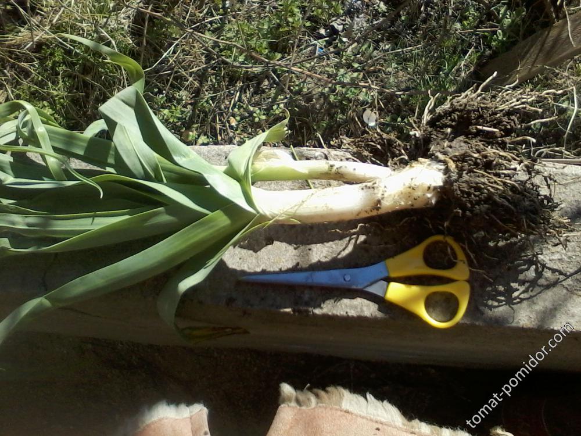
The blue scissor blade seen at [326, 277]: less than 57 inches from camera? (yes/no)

yes

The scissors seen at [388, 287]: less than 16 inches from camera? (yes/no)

no

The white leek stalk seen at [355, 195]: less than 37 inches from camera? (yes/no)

yes

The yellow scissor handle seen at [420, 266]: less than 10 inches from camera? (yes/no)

no

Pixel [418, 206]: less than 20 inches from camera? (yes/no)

no

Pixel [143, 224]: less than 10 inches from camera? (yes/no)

no

